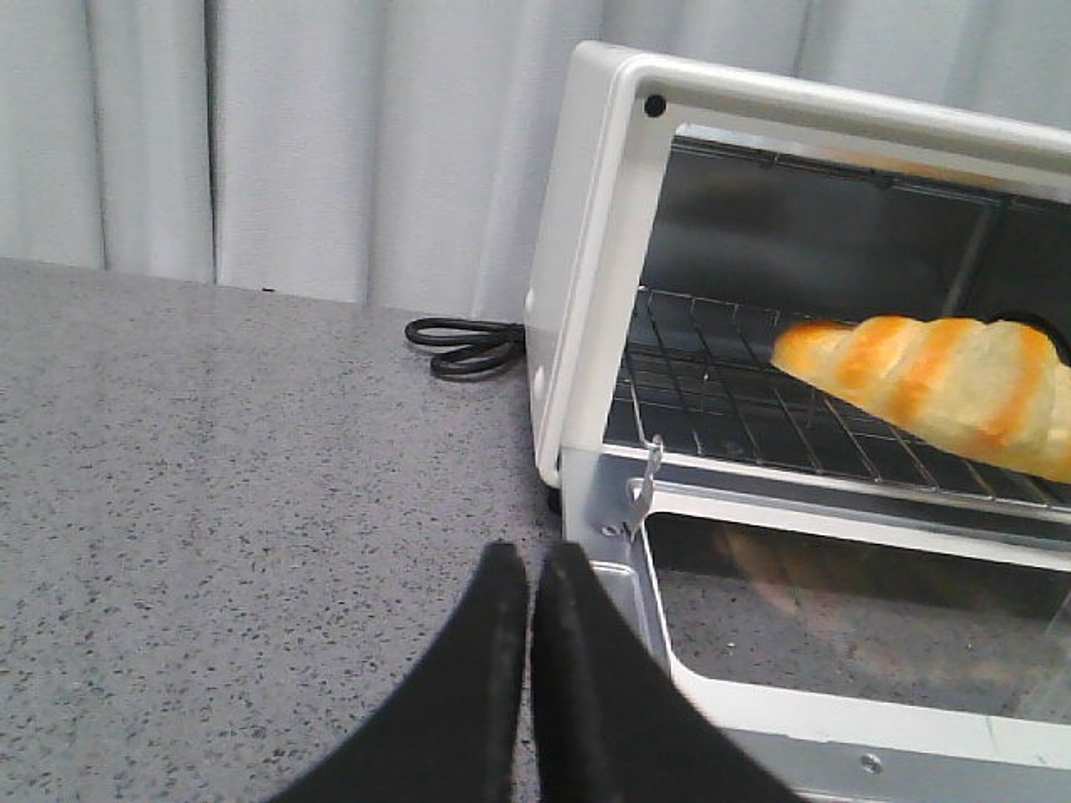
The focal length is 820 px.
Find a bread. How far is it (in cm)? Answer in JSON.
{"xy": [979, 388], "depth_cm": 32.5}
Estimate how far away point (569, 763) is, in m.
0.067
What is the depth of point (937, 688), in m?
0.321
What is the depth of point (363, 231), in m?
0.596
